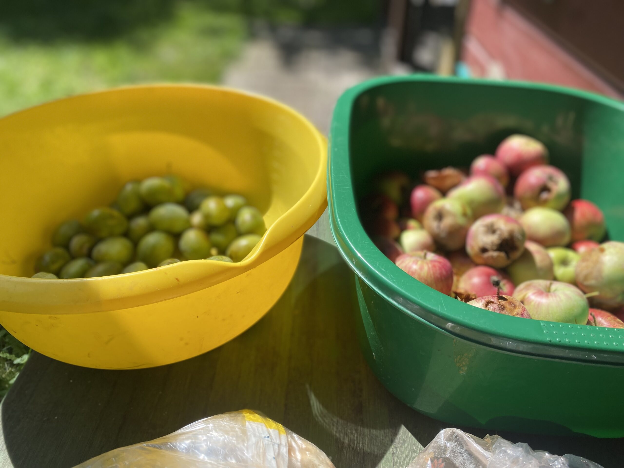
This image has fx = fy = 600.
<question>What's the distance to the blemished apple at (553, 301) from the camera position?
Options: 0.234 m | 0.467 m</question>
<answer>0.467 m</answer>
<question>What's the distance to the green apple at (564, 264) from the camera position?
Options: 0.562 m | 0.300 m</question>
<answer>0.562 m</answer>
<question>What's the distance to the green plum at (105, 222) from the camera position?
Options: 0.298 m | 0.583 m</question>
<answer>0.583 m</answer>
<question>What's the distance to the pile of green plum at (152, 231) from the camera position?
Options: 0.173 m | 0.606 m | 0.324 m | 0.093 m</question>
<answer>0.606 m</answer>
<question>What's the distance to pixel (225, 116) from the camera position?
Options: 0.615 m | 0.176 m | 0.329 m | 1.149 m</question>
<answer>0.615 m</answer>
